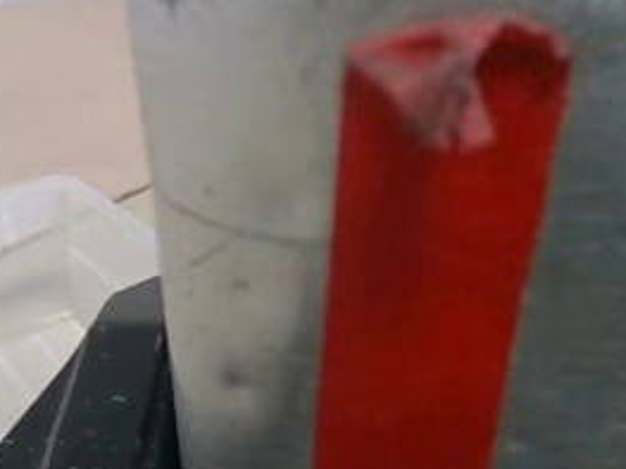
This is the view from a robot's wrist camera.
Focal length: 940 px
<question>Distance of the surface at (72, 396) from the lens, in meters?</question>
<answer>0.069 m.</answer>
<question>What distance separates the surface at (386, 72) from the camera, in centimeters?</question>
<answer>5.5 cm.</answer>
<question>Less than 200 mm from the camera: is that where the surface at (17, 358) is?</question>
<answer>No.</answer>
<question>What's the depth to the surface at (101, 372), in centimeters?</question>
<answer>7.0 cm.</answer>
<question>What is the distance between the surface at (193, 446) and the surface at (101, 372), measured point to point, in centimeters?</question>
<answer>1.0 cm.</answer>
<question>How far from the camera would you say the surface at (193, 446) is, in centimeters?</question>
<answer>6.5 cm.</answer>
